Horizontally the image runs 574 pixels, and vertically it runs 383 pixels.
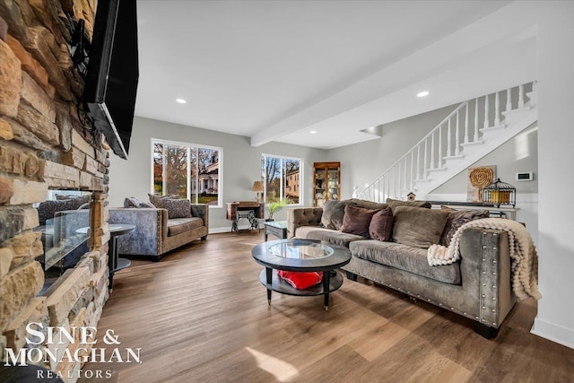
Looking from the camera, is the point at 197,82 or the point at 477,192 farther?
the point at 477,192

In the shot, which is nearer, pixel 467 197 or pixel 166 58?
pixel 166 58

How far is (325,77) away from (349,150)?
4.04 metres

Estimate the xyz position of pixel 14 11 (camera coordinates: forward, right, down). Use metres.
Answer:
(0.60, -0.72, -0.48)

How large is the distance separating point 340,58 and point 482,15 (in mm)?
1230

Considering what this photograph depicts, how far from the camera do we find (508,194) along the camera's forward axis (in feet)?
10.8

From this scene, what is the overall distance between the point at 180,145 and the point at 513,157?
5.98 meters

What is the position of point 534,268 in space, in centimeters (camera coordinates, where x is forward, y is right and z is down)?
(176, 192, 60)

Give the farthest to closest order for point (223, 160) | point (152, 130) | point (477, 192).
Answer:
point (223, 160) > point (152, 130) > point (477, 192)

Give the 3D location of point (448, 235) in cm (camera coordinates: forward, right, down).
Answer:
(219, 156, 42)

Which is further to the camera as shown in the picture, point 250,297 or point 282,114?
point 282,114

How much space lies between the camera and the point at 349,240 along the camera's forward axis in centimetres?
264

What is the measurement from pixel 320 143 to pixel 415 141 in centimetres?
244

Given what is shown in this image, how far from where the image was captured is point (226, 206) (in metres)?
5.57

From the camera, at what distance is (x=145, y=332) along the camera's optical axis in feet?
5.28

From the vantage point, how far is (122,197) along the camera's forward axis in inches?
171

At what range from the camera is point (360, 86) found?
2.98m

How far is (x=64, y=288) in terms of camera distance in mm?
1023

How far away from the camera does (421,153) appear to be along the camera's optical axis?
4.86 m

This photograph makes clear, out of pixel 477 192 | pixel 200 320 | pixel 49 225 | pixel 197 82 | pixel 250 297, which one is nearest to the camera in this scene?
pixel 49 225

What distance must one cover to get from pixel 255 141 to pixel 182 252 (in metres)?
3.16

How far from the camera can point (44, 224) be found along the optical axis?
0.99 m

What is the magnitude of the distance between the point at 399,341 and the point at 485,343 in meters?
0.57
